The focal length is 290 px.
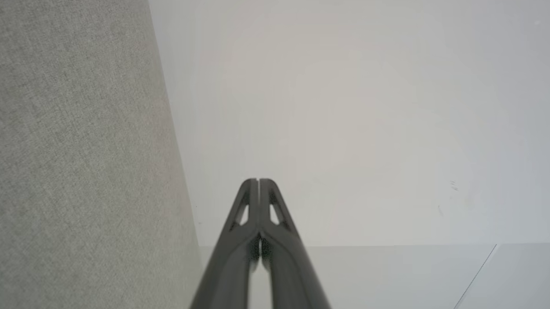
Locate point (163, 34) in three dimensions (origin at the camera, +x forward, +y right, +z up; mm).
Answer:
(374, -154, 165)

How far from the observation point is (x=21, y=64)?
0.145 m

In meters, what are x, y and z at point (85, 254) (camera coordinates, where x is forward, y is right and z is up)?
(0.202, -0.139, -0.073)

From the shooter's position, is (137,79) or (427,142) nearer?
(137,79)

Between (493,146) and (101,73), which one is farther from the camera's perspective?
(493,146)

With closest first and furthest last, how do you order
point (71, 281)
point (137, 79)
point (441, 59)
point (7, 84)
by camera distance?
point (7, 84) → point (71, 281) → point (137, 79) → point (441, 59)

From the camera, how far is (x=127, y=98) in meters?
0.262

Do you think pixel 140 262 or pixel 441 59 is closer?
pixel 140 262

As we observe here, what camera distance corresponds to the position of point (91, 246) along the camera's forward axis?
0.208 metres

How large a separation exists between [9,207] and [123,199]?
4.47 inches

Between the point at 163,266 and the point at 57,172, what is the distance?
0.714ft

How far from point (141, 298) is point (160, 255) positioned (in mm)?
58

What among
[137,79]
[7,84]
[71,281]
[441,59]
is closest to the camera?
[7,84]

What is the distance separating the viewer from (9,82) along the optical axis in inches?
5.45

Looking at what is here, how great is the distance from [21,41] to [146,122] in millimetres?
164

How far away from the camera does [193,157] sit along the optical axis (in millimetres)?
477

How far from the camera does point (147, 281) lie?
0.992 ft

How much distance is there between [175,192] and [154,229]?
96 millimetres

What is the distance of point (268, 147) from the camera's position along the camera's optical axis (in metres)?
0.468

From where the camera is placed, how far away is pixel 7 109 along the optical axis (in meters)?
0.138

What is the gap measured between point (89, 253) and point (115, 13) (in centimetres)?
20.7

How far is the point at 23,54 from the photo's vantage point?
146mm

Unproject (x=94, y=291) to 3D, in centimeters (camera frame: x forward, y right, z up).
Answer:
(21.3, -13.8, -10.5)
